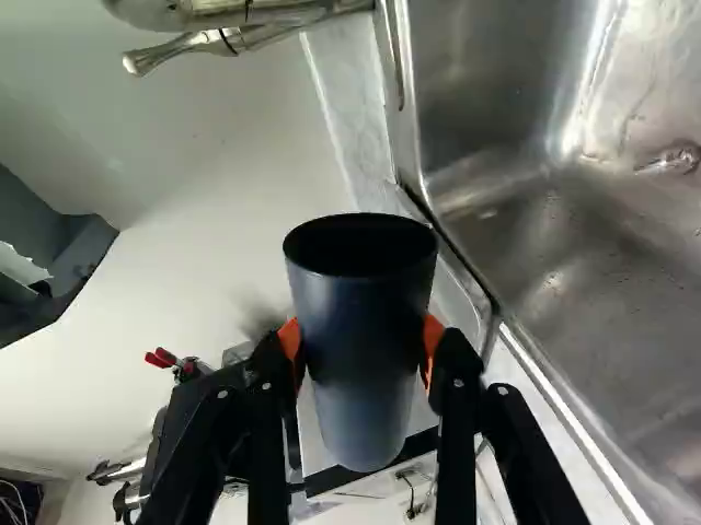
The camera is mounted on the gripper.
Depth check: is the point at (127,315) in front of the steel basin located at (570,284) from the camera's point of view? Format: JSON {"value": false}
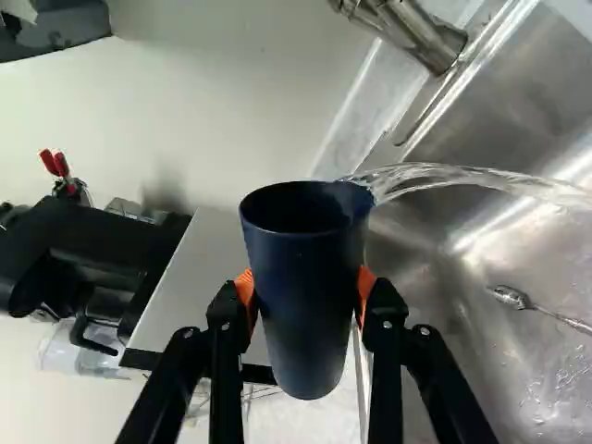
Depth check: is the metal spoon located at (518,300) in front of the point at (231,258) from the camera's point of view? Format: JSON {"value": true}
